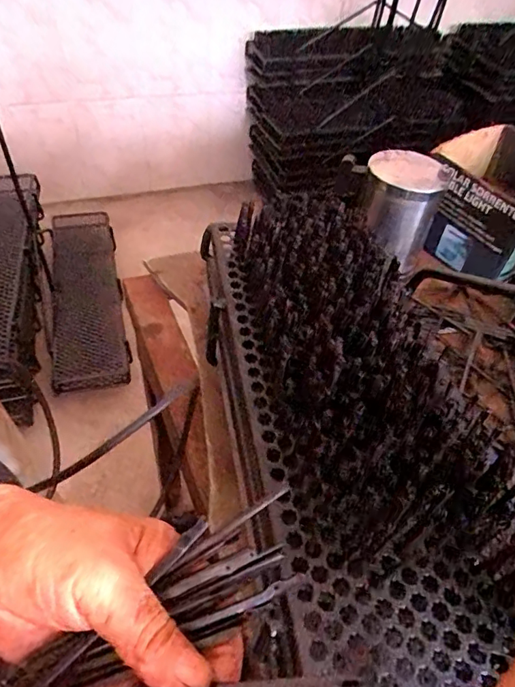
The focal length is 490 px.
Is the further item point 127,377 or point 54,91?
point 54,91

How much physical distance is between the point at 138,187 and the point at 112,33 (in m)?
0.513

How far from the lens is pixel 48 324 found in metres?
1.125

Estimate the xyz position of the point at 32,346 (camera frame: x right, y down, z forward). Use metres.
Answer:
(-0.496, 0.007, 1.071)

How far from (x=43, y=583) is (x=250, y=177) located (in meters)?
1.691

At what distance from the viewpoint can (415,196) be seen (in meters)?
0.460

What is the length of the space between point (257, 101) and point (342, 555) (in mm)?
1471

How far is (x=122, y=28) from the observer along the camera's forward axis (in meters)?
1.352

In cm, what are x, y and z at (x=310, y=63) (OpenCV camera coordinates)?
(14.7, -76.8, 133.4)

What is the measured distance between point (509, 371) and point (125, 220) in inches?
60.10

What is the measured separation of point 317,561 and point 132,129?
5.352 ft

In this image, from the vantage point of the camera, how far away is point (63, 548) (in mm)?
186

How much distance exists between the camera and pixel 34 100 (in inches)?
54.56

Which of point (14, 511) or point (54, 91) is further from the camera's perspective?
point (54, 91)

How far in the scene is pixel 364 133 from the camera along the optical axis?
1303mm

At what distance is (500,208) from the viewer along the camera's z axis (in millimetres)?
474

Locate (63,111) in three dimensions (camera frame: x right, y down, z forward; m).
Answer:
(-0.572, -0.682, 1.431)

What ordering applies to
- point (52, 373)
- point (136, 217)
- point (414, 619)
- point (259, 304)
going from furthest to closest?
point (136, 217)
point (52, 373)
point (259, 304)
point (414, 619)

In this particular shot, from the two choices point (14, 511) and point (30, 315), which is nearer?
point (14, 511)

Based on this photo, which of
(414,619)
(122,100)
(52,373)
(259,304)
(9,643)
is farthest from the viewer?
(122,100)

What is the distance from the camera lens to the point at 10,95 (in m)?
1.360

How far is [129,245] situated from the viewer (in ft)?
5.697

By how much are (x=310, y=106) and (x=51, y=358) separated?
96.0 centimetres
